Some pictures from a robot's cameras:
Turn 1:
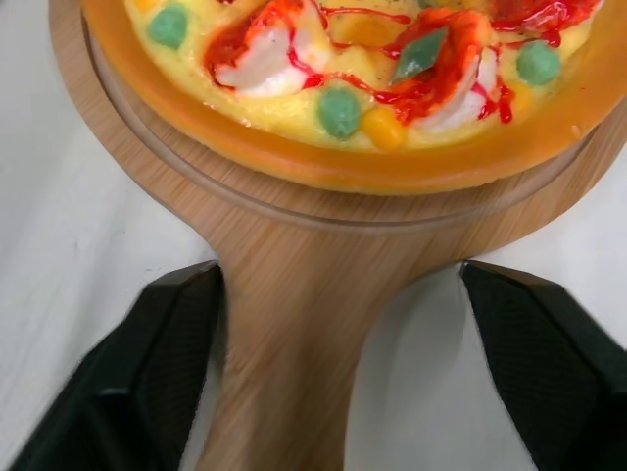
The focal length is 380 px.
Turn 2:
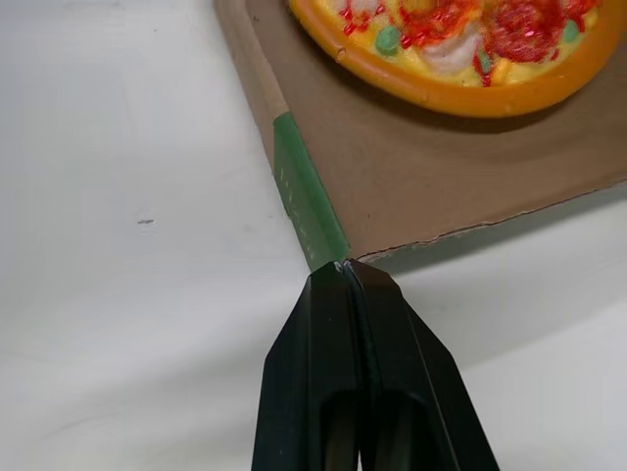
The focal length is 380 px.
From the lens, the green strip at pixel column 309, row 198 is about 12cm away.
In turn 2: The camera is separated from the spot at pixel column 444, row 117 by 17cm.
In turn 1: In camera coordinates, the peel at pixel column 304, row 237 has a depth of 10cm.
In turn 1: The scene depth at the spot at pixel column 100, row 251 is 11cm.
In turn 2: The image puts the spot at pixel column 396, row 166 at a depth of 16cm.
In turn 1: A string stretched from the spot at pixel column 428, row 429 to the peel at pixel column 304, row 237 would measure 5cm.
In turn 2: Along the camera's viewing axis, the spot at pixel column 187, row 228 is 16cm out.
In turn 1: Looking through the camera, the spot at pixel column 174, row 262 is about 11cm away.
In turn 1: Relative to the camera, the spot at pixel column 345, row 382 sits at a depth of 9cm.
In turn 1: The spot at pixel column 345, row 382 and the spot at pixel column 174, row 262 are 6cm apart.
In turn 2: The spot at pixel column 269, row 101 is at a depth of 14cm.
